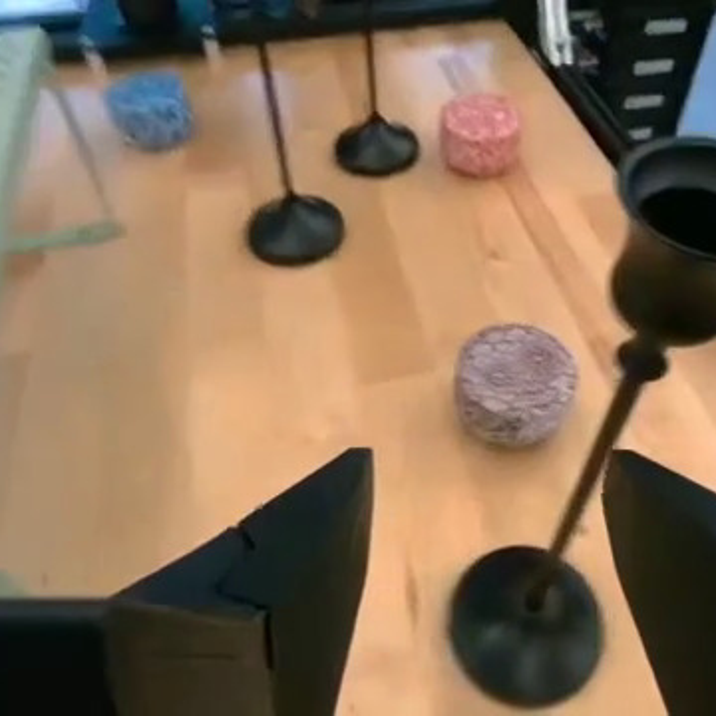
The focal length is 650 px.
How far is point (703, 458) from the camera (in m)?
0.350
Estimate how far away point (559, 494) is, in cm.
33.4
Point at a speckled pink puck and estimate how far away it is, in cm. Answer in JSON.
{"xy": [516, 366], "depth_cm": 33.6}
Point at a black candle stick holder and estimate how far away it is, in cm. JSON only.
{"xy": [374, 150], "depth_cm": 50.4}
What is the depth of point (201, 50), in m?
0.620
